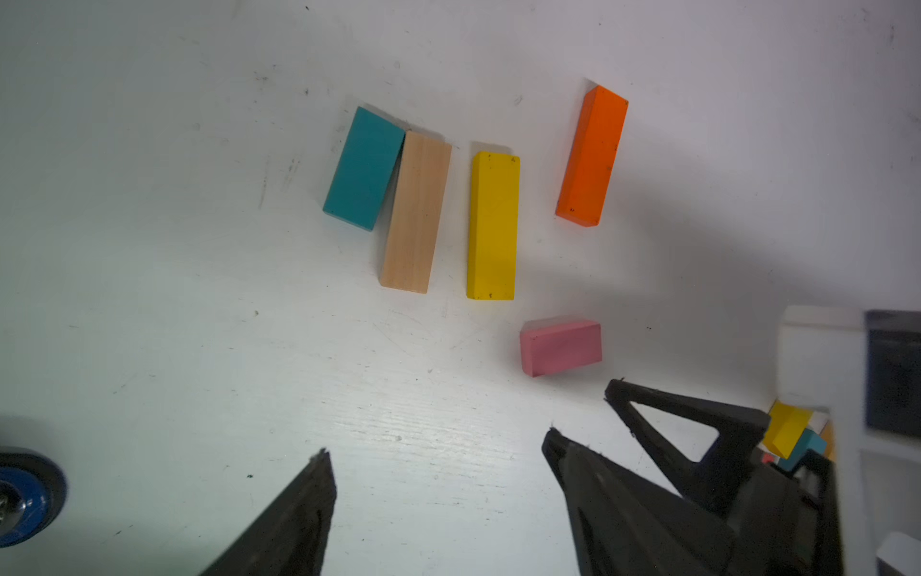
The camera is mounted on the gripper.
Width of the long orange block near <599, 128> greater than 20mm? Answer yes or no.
yes

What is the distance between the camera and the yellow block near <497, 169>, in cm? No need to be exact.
21cm

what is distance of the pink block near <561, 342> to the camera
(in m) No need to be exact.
0.23m

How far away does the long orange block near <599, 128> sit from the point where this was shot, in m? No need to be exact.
0.23m

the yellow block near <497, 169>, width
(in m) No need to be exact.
0.03m

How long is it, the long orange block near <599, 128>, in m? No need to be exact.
0.09m

